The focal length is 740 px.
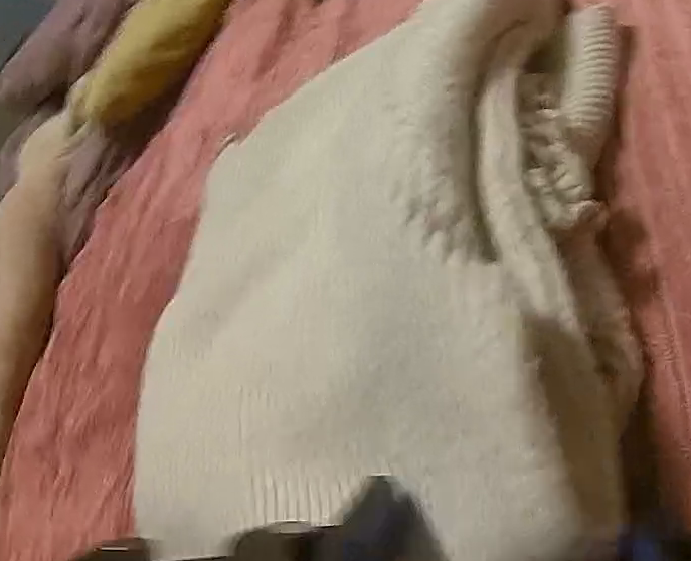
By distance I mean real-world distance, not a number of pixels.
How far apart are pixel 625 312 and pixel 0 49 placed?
2.617m

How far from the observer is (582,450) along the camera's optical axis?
124 millimetres

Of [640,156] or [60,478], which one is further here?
[60,478]

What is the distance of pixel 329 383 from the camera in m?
0.174

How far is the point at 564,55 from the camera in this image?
0.213 m

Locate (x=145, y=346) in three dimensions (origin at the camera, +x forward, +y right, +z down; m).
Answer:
(0.556, -0.153, 0.048)

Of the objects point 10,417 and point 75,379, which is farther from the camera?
point 10,417

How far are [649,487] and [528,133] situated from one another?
0.094 metres

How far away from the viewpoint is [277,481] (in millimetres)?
173

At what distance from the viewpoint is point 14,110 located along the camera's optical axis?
132.1 cm

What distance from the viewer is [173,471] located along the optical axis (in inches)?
8.95

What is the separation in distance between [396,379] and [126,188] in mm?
862

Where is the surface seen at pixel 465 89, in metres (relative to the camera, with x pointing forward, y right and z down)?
(0.188, 0.030, -0.049)

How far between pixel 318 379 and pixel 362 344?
15 mm

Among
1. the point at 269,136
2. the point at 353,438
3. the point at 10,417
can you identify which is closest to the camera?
the point at 353,438

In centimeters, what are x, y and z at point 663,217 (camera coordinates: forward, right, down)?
(17.4, 7.8, -1.6)

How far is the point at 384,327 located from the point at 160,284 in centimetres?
45.1

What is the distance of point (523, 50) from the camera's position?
0.206 meters

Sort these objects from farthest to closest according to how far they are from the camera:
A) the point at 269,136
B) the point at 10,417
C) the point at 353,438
the point at 10,417, the point at 269,136, the point at 353,438

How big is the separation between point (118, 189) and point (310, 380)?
87.8cm

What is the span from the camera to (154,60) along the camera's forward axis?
883mm

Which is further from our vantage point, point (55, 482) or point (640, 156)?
point (55, 482)

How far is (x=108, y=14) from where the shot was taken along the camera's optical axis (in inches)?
43.98
